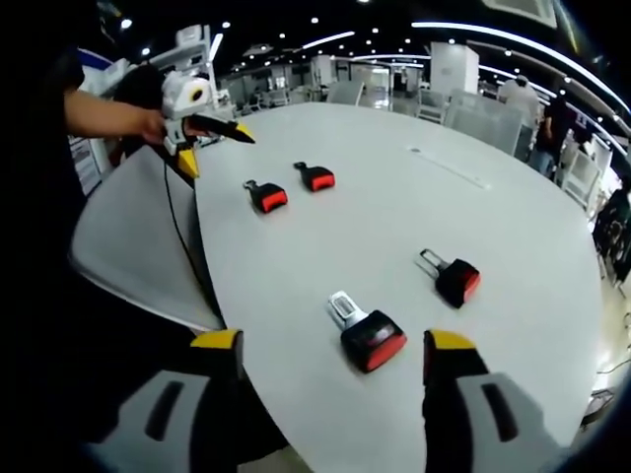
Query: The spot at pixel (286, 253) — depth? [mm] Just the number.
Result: 277
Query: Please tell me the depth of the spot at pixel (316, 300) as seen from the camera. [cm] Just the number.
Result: 22.3
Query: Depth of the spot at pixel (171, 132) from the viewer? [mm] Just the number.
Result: 223
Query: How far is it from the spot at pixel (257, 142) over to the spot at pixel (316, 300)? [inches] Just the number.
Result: 27.4
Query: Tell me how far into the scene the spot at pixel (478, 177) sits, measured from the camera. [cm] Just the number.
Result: 42.6
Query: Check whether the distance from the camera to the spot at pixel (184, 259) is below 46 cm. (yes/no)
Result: yes
